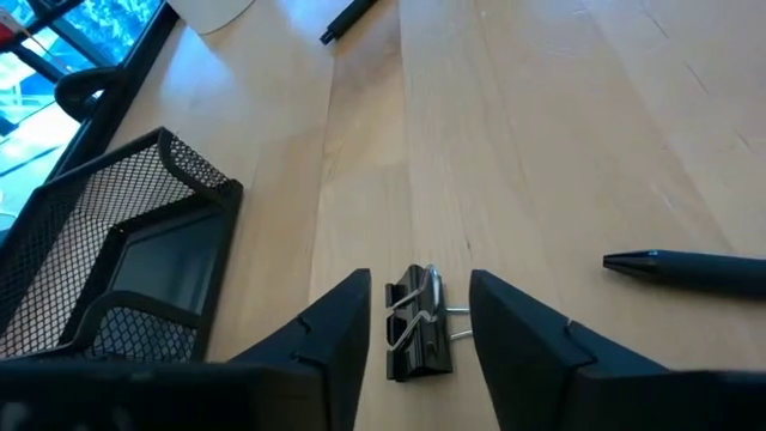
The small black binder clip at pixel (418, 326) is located 0.019 m from the end effector's fingertips.
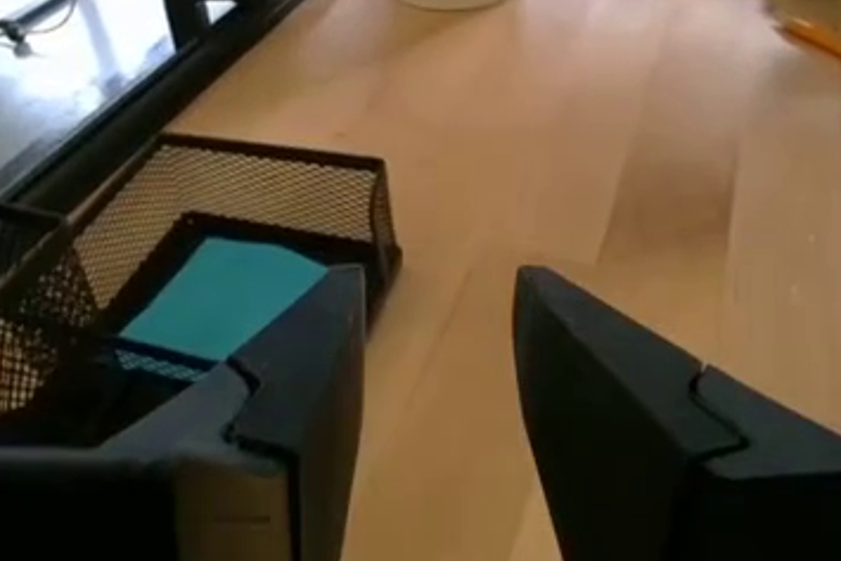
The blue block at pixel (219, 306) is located 0.199 m from the end effector's fingertips.
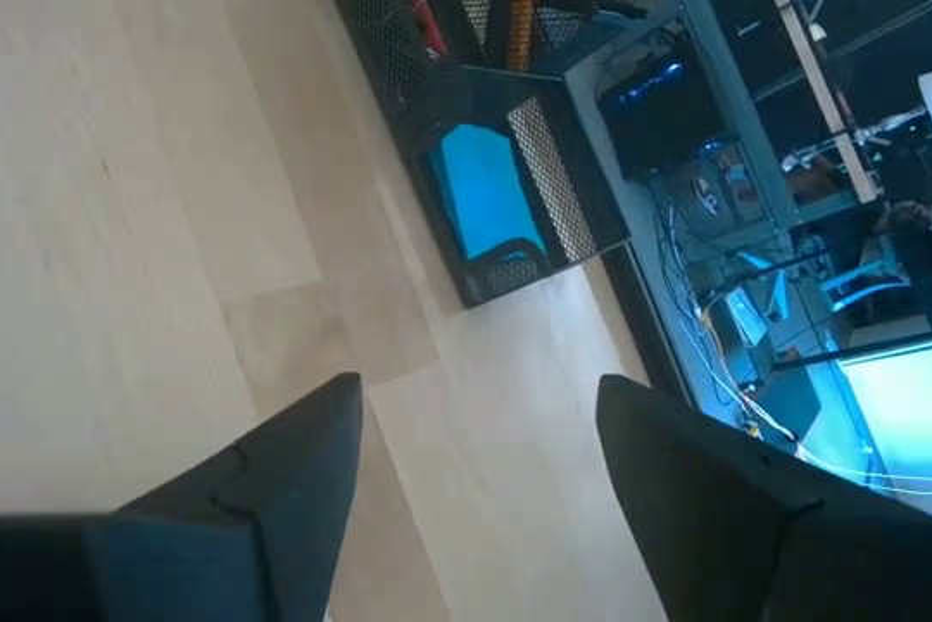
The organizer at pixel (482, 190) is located 0.215 m from the end effector's fingertips.
